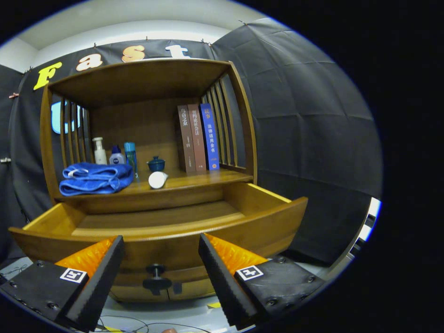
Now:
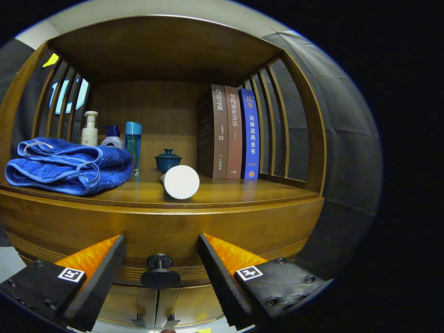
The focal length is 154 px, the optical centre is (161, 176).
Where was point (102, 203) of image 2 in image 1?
[122, 195]
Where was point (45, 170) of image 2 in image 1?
[89, 184]
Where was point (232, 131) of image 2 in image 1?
[195, 138]
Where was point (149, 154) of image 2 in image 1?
[143, 160]
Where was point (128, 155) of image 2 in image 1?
[130, 167]
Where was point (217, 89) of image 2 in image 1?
[182, 109]
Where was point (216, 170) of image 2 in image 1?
[188, 167]
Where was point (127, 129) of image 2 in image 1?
[125, 148]
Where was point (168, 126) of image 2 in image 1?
[153, 137]
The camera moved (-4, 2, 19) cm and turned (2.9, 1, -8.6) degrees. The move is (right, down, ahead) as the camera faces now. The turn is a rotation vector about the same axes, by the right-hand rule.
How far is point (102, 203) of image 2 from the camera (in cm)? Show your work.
Same point in image 1: (122, 195)
Lens distortion: too large to triangulate
Depth ≈ 14.6 cm
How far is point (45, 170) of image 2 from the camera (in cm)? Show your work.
Same point in image 1: (89, 184)
Lens distortion: too large to triangulate
Depth ≈ 15.5 cm
